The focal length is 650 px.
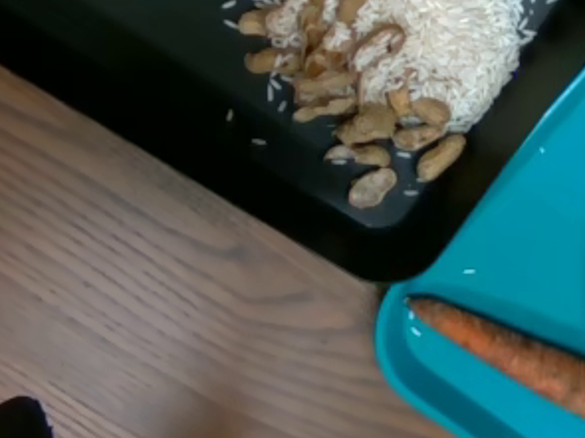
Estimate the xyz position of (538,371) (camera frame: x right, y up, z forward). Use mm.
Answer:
(119, -74, 303)

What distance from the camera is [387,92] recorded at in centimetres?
26.7

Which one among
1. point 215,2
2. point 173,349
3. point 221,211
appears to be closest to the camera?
point 215,2

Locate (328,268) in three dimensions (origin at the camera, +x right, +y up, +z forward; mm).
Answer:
(18, -24, 309)

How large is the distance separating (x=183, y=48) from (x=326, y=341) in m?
0.154

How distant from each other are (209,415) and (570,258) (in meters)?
0.198

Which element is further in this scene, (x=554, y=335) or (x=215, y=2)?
(x=554, y=335)

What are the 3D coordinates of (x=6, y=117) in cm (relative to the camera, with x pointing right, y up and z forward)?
(-12.4, 4.4, 29.5)

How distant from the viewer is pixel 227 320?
32.1 centimetres

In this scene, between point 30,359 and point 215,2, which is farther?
point 30,359

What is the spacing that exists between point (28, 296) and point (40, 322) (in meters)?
0.014

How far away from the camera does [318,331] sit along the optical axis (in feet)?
1.050

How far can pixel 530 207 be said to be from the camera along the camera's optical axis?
29.0cm

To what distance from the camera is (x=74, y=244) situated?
1.027 ft

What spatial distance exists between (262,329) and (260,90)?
0.117m

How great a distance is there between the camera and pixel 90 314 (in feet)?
1.064

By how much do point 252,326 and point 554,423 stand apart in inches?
6.51

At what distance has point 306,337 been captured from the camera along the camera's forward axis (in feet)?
1.055

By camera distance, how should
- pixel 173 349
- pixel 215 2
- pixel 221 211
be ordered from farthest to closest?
1. pixel 173 349
2. pixel 221 211
3. pixel 215 2

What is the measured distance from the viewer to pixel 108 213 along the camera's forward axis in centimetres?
30.7

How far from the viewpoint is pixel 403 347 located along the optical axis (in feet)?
1.028

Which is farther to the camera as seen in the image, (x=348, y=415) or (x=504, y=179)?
(x=348, y=415)

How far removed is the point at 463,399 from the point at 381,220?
0.347 feet
